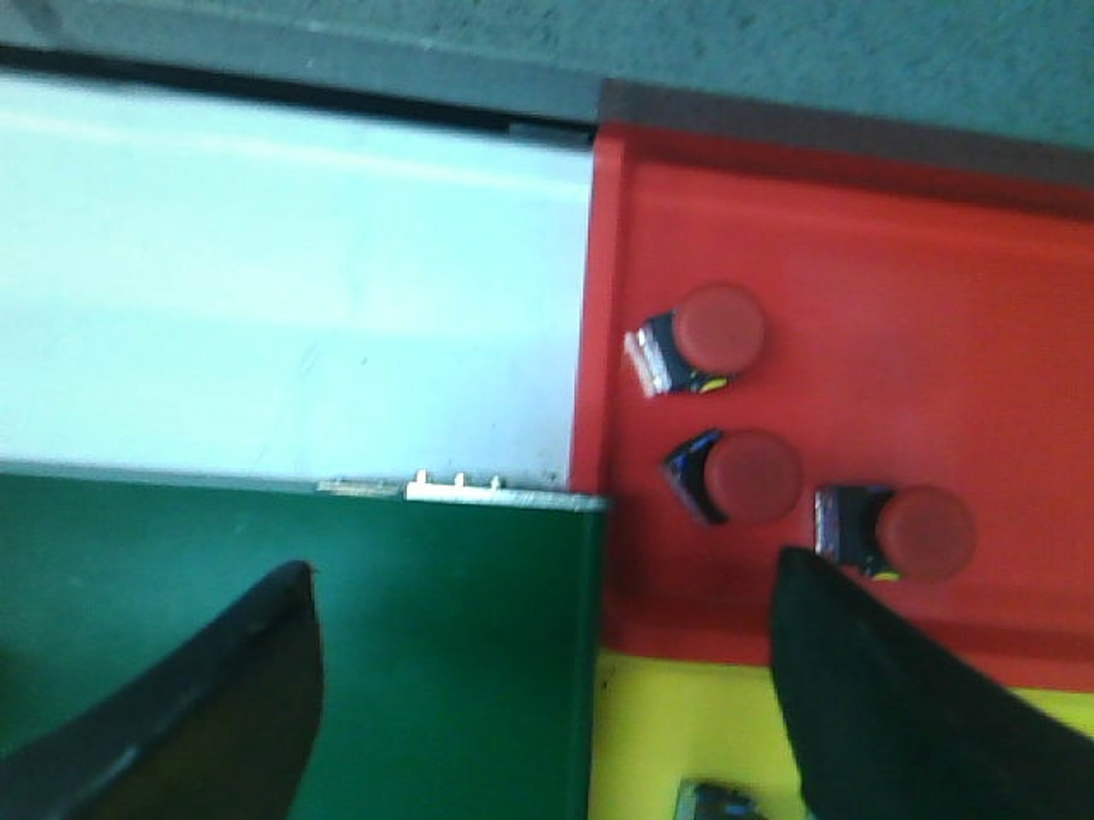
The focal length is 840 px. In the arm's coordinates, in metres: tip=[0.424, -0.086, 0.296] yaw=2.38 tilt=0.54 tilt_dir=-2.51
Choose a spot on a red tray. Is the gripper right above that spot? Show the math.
Red tray: at (925, 294)
Spot straight below the gripper: (502, 570)
Error right in the image ~ 0.210 m
Error up in the image ~ 0.127 m
Image right, in the arm's axes = (cos(yaw), sin(yaw)) = (cos(2.38), sin(2.38)) = (-0.724, 0.690)
Image up, in the arm's axes = (-sin(yaw), cos(yaw)) = (-0.690, -0.724)
Move = error right * image right + error up * image up = 0.210 * (-0.724, 0.690) + 0.127 * (-0.690, -0.724) = (-0.240, 0.053) m
Goal = tip + move = (0.424, -0.086) + (-0.240, 0.053) = (0.184, -0.033) m
Length of the move = sqrt((-0.240)**2 + 0.053**2) = 0.246 m
Lined up (within 0.02 m)? 0.246 >= 0.02, so no
